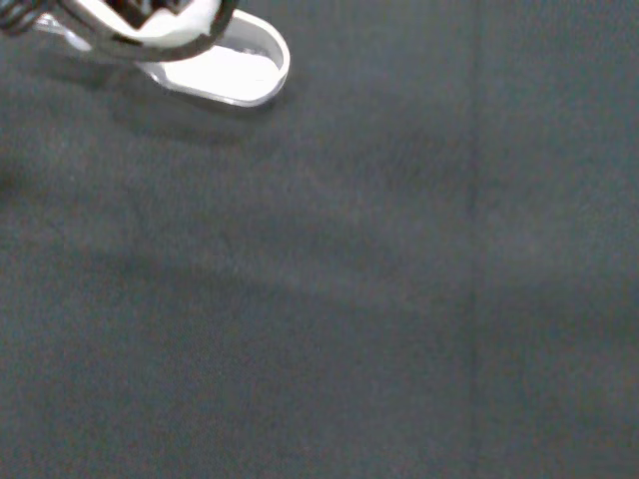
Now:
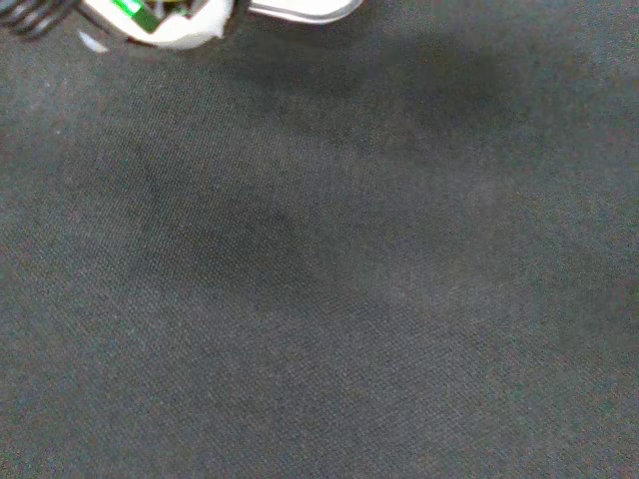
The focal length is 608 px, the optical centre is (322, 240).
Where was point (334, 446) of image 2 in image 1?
[254, 372]
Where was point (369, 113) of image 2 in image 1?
[282, 166]
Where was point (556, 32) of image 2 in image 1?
[408, 113]
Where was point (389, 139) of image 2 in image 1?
[295, 184]
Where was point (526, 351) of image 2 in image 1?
[374, 316]
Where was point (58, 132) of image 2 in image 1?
[72, 178]
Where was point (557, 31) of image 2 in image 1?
[409, 112]
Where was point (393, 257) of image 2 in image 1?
[295, 260]
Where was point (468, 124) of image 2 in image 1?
[347, 174]
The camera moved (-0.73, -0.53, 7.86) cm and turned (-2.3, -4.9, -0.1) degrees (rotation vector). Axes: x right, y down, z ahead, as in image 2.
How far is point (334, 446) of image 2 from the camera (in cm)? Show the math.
Match in image 1: (254, 372)
Lens distortion: small
With the camera's turn undone = (254, 372) rotated by (2.3, 4.9, 0.1) degrees = (306, 346)
Parallax in y = 346 - 446 = -100 px
Pixels from centre = 346 - 240 = 106 px
Depth = (focal length * move down - pixels from centre * move ahead) / parallax = (608 * (-0.53) - 106 * 7.86) / (-100) = (-322.24 - 833.16) / (-100) = -1155.4 / (-100) = 11.6 cm
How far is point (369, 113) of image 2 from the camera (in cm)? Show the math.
Match in image 1: (282, 166)
Lens distortion: small
With the camera's turn undone = (282, 166) rotated by (2.3, 4.9, 0.1) degrees = (334, 141)
Parallax in x = 334 - 369 = -35 px
Pixels from centre = 334 - 322 = 12 px
Depth = (focal length * move right - pixels from centre * move ahead) / parallax = (608 * (-0.73) - 12 * 7.86) / (-35) = (-443.84 - 94.32) / (-35) = -538.16 / (-35) = 15.4 cm
